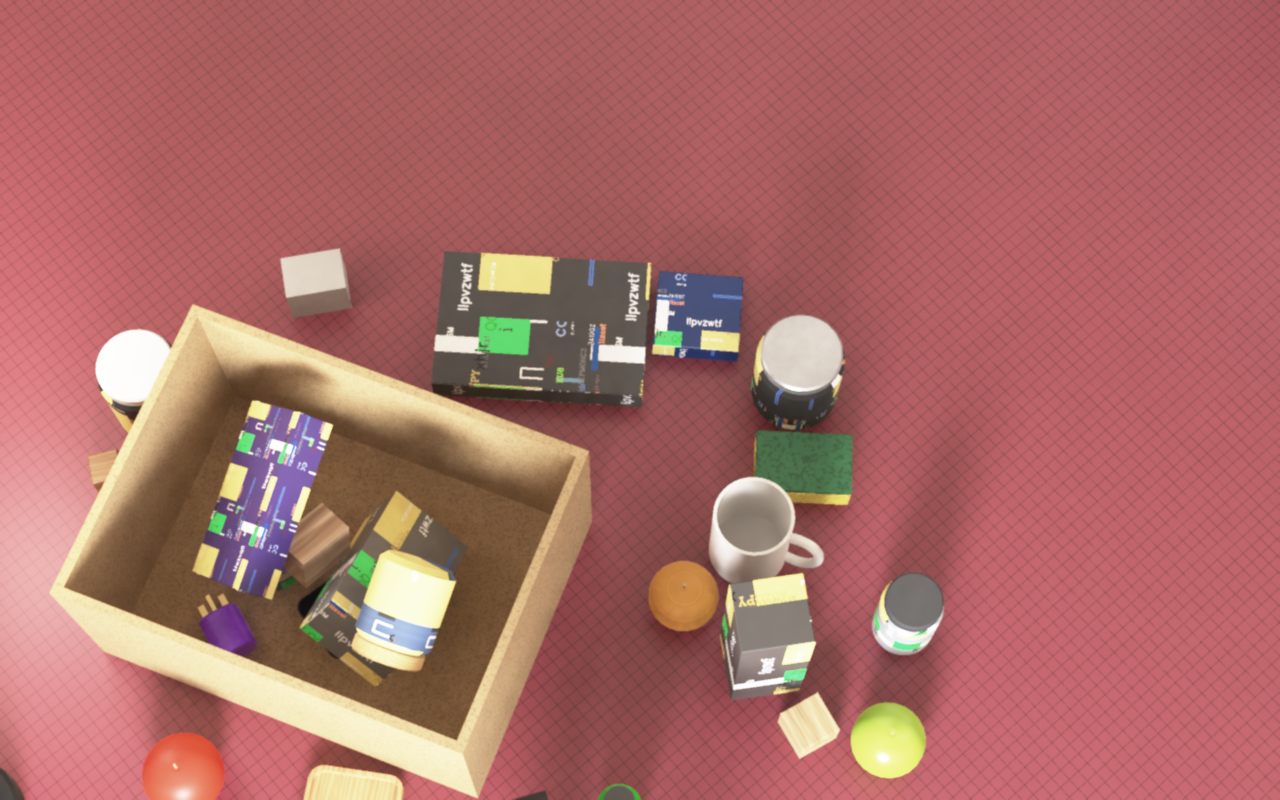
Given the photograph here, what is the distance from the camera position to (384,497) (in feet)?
7.282

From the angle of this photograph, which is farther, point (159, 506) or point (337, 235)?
point (337, 235)

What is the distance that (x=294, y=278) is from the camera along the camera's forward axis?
7.368 ft

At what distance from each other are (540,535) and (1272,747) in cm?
75.0

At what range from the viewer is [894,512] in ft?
7.289

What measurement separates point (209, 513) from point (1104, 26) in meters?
1.103

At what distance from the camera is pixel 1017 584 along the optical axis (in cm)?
219.7

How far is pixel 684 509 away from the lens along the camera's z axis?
7.286 ft

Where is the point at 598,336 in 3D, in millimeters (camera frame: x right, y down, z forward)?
(-43, -65, 2248)

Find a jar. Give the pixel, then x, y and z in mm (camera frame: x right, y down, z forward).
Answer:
(797, 372), at (155, -27, 2151)

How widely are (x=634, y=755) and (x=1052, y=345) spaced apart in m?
0.613

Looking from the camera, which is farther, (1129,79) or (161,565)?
(1129,79)

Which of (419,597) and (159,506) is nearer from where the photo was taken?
(419,597)

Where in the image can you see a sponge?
(806, 464)

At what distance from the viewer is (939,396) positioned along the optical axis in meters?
2.265

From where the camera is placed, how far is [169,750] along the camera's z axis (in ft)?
6.771

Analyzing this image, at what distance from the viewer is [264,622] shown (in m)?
2.174

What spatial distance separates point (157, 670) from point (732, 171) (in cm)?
79.4

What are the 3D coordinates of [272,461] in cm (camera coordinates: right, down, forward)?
(-34.0, 5.7, 202.6)
